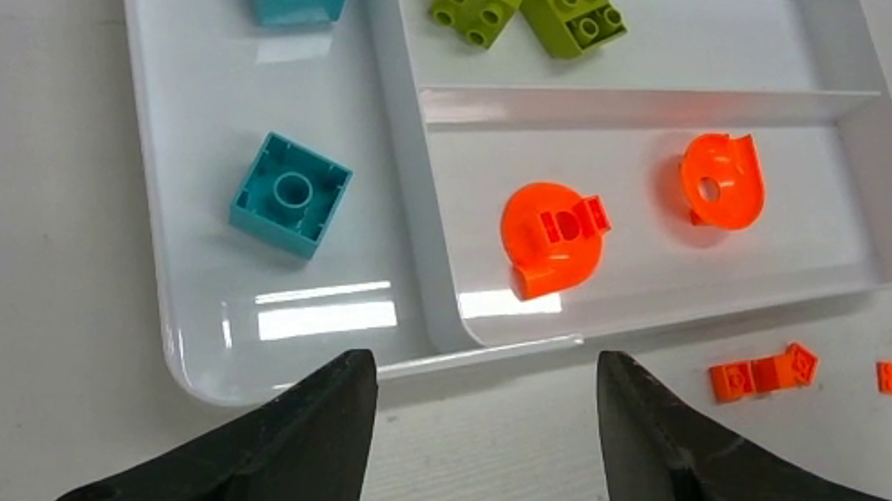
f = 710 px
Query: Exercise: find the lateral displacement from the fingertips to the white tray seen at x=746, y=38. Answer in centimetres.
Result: 12.9 to the right
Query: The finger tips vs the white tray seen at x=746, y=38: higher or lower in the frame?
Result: lower
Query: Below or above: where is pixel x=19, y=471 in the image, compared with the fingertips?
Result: below
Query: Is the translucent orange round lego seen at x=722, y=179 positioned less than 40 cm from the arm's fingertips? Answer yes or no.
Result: yes
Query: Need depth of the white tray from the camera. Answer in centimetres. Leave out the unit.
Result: 38.4
